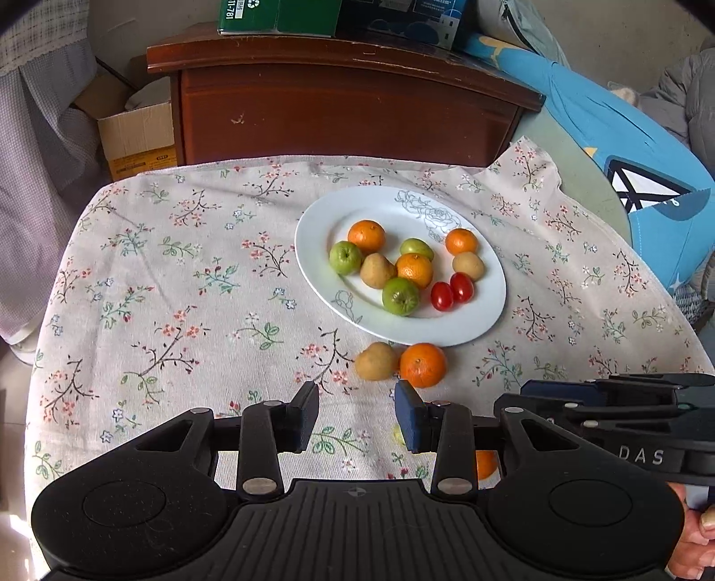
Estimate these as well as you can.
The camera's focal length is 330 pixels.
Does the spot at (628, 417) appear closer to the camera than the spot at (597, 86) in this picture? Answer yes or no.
yes
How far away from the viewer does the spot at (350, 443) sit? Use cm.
20 centimeters
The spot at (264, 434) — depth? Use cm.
8 centimeters
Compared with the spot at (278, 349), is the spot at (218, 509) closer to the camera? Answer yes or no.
yes
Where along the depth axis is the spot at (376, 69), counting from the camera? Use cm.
28 centimeters
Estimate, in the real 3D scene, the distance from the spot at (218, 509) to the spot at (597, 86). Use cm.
52 centimeters
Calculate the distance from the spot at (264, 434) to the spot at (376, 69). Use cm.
35 centimeters
